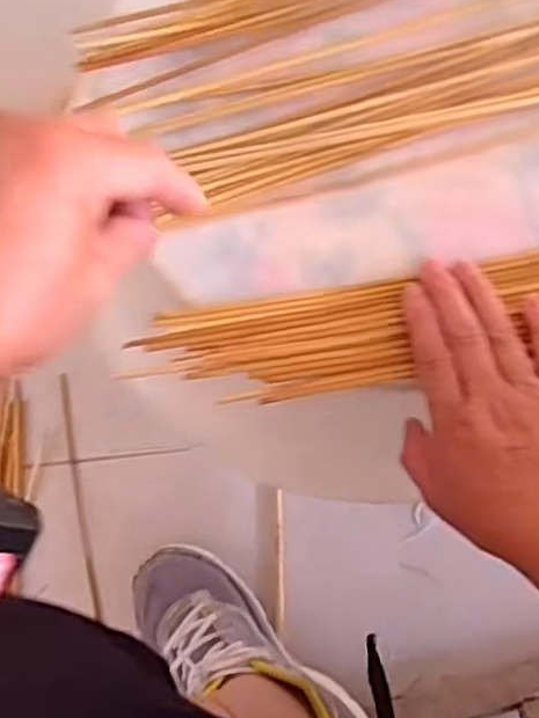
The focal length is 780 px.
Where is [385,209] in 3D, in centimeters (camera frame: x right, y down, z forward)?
(6.6, -8.5, 43.9)

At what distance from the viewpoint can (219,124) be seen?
0.445 m

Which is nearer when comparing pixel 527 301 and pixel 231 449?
pixel 527 301

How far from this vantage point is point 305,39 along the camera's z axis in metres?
0.450

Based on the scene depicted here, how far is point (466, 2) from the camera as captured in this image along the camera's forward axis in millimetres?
452

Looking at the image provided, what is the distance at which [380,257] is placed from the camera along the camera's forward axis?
436mm

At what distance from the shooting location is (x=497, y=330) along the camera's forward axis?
1.334ft

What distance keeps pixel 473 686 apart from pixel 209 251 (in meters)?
0.473

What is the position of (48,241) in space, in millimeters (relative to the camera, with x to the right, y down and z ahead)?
(-68, -36, 245)

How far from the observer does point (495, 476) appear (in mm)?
398

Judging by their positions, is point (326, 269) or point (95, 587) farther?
point (95, 587)

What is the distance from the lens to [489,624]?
67.7cm

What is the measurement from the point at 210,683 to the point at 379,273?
14.08 inches

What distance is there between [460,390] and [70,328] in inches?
8.73

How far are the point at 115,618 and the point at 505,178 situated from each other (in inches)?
20.47

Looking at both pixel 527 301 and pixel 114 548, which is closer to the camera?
pixel 527 301

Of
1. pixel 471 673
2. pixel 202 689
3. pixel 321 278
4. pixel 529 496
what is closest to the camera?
pixel 529 496

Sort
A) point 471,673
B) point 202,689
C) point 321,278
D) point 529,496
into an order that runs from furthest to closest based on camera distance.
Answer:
point 471,673 > point 202,689 > point 321,278 > point 529,496

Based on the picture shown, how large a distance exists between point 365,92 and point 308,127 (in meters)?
0.039

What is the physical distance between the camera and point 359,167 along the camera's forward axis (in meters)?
0.442

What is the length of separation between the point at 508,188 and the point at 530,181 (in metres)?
0.018

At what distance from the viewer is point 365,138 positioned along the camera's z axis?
44.3 cm

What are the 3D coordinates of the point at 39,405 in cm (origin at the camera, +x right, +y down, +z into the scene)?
(-21.5, 4.4, 75.2)
